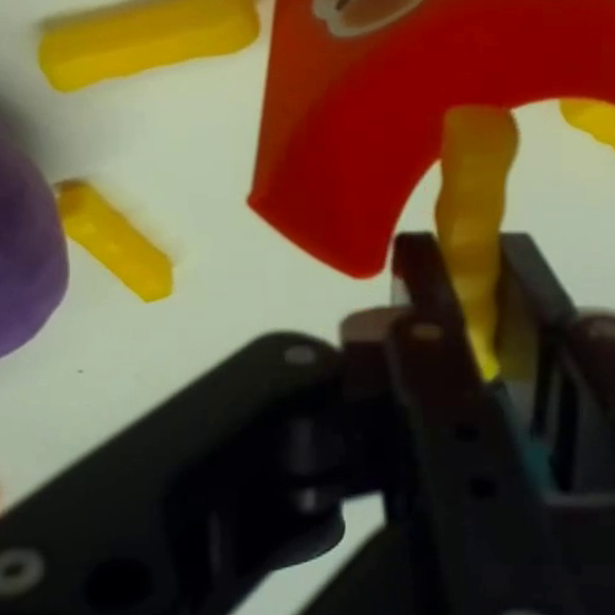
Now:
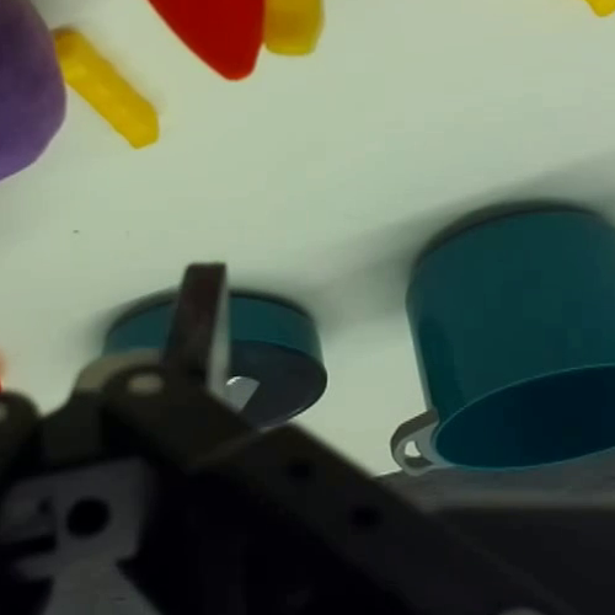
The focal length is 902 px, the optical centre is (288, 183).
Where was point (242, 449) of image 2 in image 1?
on the gripper
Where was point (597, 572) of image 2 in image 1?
on the gripper
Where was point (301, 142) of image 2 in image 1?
[329, 294]
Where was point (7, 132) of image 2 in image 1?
out of view
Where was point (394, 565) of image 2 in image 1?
on the gripper
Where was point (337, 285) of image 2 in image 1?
hidden
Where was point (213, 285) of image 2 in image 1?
on the gripper
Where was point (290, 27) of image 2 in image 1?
moved
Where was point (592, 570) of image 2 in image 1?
on the gripper
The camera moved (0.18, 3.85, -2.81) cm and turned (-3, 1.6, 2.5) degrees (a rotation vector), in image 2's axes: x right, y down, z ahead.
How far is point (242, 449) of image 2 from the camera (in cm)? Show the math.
In image 1: it moves with the camera, so can't triangulate
Depth by eye ≈ 9.6 cm
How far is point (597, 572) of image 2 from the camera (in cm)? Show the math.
In image 1: it moves with the camera, so can't triangulate
Depth by eye ≈ 8.7 cm
